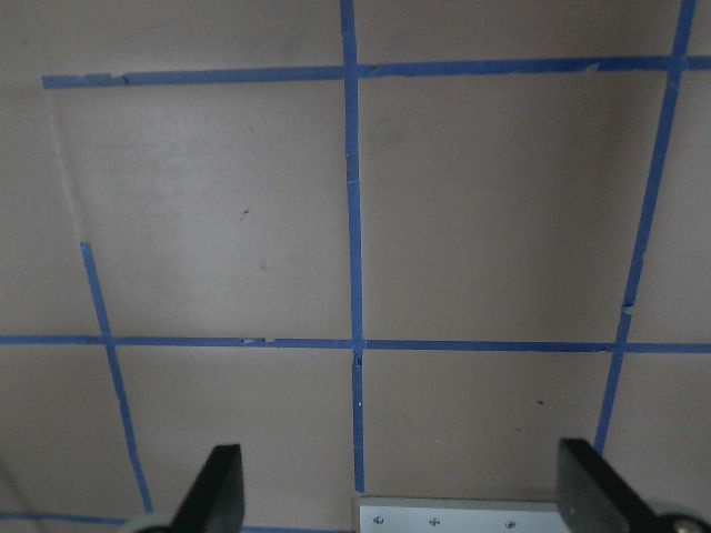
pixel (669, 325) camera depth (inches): 18.0
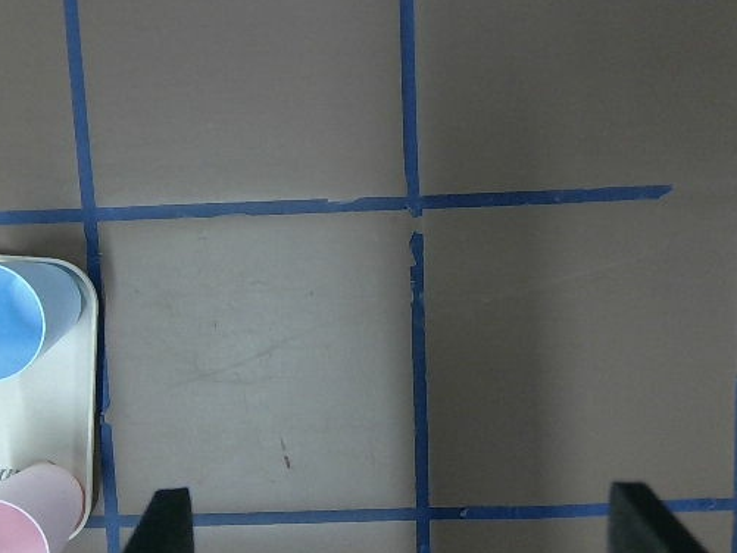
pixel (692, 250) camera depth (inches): 19.9
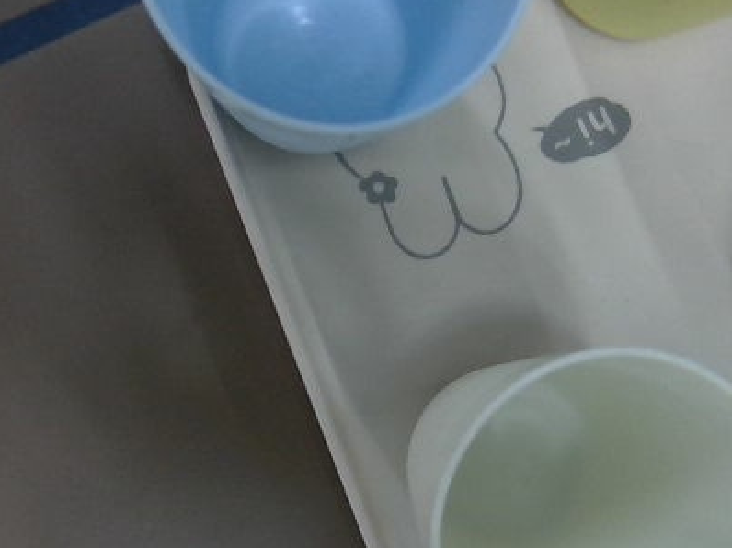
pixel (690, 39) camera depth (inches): 10.1
